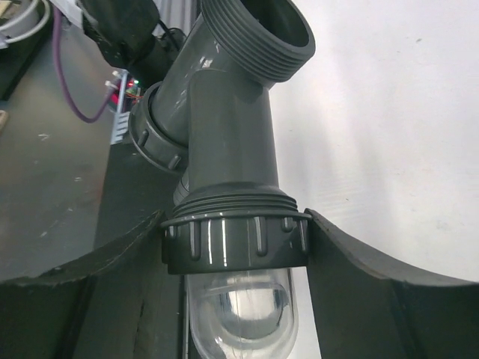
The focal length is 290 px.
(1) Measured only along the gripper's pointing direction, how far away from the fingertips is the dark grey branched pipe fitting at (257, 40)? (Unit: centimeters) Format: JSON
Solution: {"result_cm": 4}
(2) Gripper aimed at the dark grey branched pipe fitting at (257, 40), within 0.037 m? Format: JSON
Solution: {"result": false}
